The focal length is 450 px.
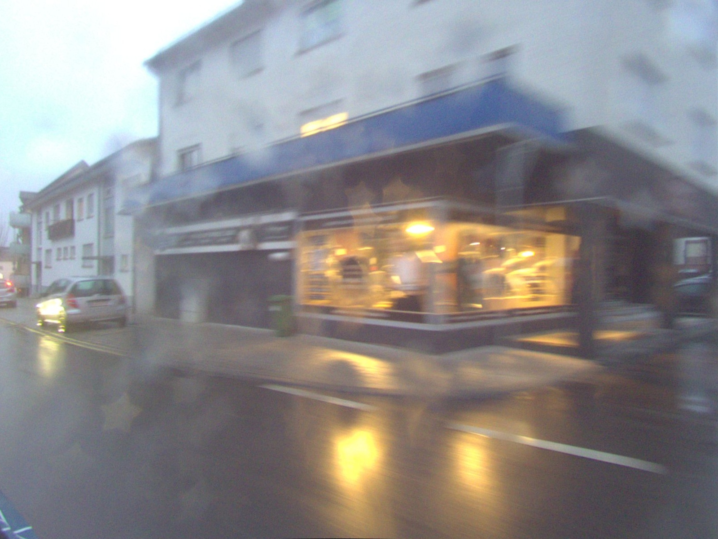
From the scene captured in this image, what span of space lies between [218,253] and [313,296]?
4.28 meters

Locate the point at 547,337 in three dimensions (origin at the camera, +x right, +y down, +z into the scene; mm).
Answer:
(3986, 1403, 9669)

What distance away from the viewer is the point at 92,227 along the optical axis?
24.7m

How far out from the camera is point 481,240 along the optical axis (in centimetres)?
946

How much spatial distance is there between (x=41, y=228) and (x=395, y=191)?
116 feet

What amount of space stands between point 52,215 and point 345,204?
30664mm

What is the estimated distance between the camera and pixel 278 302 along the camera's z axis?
10.3 meters

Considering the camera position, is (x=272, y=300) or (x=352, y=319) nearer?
(x=352, y=319)

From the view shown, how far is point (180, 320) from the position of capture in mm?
14267

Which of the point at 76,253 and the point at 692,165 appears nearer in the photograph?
the point at 692,165

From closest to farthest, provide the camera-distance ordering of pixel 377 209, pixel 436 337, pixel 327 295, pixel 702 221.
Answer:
1. pixel 436 337
2. pixel 377 209
3. pixel 327 295
4. pixel 702 221

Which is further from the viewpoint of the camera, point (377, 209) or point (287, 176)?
point (287, 176)

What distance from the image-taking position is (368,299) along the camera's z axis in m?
9.57

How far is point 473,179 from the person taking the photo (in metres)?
9.20

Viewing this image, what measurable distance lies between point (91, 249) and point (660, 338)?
26.8m

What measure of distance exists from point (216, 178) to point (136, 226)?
6619 mm

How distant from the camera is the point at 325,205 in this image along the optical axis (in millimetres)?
10422

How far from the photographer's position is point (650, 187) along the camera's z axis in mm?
10417

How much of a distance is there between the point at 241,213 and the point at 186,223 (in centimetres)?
326

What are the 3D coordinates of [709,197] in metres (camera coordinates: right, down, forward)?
(10.48, -2.09, 13.86)

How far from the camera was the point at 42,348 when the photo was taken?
374 inches

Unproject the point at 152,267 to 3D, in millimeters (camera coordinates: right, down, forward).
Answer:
(-8443, -63, 17944)

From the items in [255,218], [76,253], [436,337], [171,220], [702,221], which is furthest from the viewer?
[76,253]
